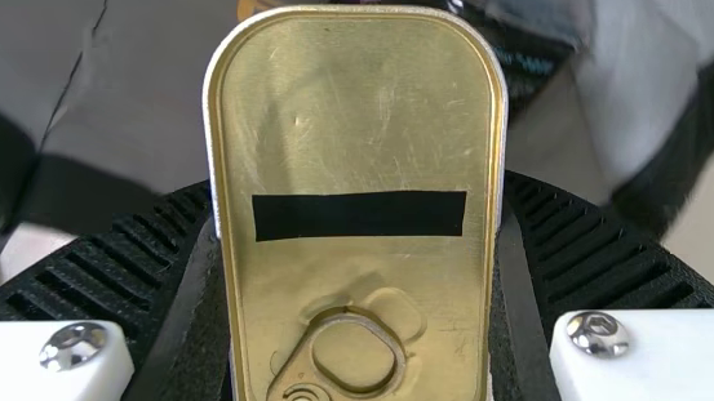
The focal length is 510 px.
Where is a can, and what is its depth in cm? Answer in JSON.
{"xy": [354, 117], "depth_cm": 9.2}
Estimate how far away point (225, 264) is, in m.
0.092
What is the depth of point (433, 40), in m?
0.089
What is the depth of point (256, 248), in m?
0.095
